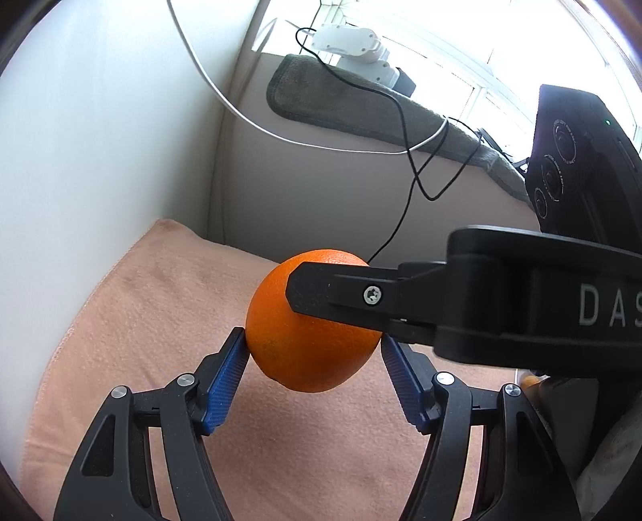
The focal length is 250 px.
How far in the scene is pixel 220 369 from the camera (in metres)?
0.082

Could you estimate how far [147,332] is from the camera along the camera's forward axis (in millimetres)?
136

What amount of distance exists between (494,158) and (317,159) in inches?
9.99

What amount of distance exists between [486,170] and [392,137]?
148mm

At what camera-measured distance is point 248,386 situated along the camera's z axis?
0.461 feet

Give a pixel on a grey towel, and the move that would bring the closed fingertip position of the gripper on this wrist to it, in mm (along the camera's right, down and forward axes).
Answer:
[344, 108], offset (34, -224, 118)

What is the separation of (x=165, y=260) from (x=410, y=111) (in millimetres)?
314

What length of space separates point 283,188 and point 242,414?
0.280 m

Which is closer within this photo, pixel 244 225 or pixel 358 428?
pixel 358 428

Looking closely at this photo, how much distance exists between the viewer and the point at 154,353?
12.9cm

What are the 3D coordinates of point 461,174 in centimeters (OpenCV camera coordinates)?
(20.0, -12.7, 28.0)

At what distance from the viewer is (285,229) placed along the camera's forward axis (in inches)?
14.34

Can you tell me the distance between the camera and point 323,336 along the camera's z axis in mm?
91

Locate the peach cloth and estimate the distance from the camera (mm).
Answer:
(152, 320), 144 mm

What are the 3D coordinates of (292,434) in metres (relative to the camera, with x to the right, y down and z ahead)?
(-0.015, 0.103, 0.126)

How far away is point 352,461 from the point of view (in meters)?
0.120

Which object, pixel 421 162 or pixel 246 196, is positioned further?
pixel 246 196

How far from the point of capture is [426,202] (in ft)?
1.018

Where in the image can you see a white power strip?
(349,43)

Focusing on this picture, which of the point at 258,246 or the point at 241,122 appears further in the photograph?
the point at 258,246
